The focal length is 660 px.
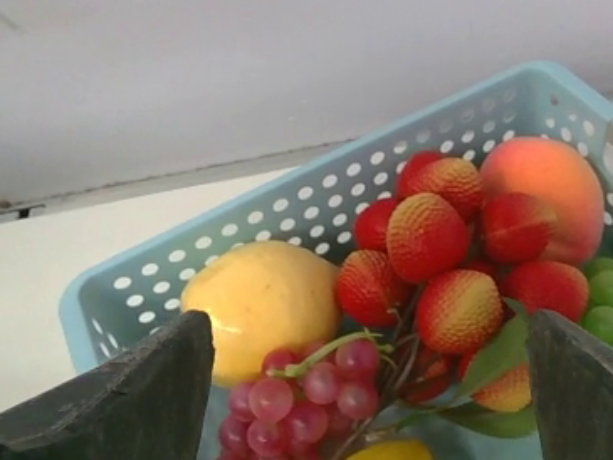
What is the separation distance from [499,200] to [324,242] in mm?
115

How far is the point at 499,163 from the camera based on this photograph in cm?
34.3

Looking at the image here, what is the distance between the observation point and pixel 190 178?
0.54 m

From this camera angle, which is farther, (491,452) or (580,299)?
(491,452)

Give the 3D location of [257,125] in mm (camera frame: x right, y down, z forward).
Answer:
(-37, -82, 526)

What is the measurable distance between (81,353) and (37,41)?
0.829 feet

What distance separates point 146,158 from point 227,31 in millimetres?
136

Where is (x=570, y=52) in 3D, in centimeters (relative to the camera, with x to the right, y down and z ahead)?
(20.4, -13.7, 49.1)

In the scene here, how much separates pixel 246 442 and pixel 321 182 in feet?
0.46

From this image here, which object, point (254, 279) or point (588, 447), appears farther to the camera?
point (254, 279)

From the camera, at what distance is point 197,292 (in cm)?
32.4

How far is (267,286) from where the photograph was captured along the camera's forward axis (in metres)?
0.31

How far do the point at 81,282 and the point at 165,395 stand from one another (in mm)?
226

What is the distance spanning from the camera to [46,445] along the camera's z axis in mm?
78

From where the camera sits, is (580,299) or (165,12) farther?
(165,12)

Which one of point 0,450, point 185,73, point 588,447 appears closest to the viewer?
point 0,450

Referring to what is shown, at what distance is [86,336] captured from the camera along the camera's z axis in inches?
12.06

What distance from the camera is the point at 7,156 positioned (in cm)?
53.4

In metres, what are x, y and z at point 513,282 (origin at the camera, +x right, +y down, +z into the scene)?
(0.094, 0.024, 0.289)

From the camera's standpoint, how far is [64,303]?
32.0 centimetres

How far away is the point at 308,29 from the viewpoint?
18.25 inches

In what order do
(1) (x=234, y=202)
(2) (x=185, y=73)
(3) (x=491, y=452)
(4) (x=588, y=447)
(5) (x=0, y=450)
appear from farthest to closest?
(2) (x=185, y=73), (1) (x=234, y=202), (3) (x=491, y=452), (4) (x=588, y=447), (5) (x=0, y=450)

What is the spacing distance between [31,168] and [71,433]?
0.51m
